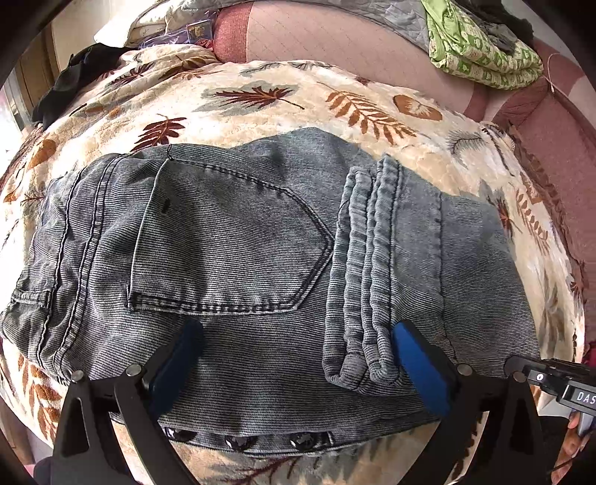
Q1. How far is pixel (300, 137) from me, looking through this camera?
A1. 0.191 meters

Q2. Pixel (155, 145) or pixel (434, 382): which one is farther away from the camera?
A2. Pixel (155, 145)

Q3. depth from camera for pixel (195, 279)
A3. 0.116 meters

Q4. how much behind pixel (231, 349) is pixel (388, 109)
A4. 0.193 meters

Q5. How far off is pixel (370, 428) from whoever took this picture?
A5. 0.095 meters

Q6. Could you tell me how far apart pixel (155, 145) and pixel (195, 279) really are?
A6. 0.188 meters

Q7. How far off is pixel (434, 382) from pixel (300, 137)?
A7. 0.206 meters

